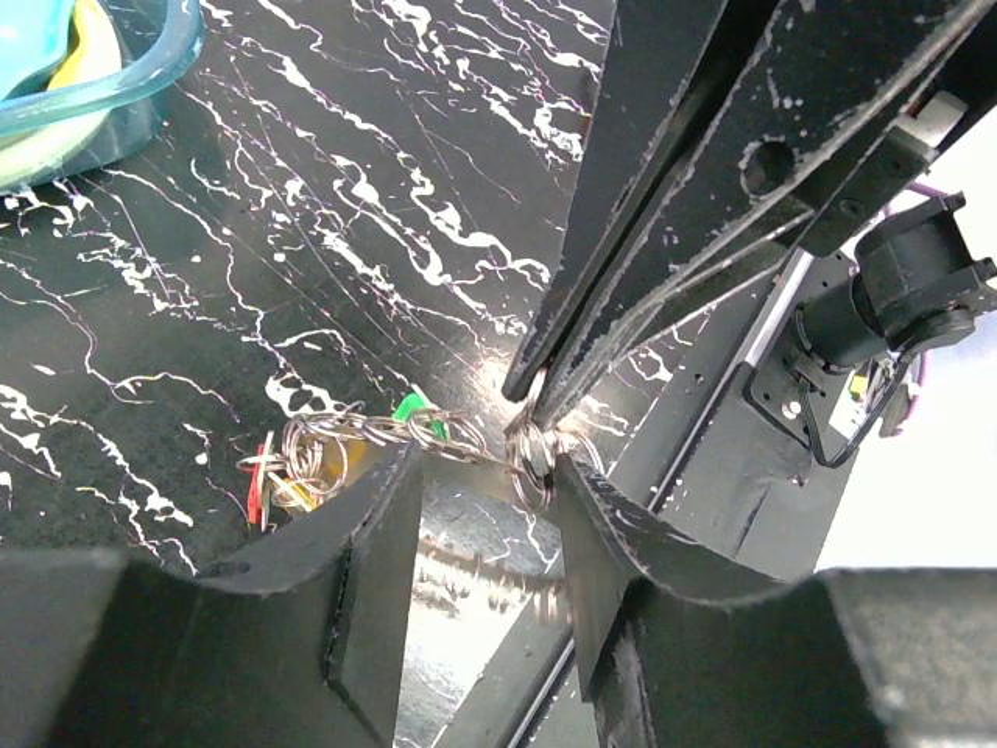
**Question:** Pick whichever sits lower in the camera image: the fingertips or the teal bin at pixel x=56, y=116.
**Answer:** the fingertips

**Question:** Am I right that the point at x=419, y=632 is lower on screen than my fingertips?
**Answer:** yes

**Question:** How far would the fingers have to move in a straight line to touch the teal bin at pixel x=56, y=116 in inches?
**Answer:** about 11.6 inches

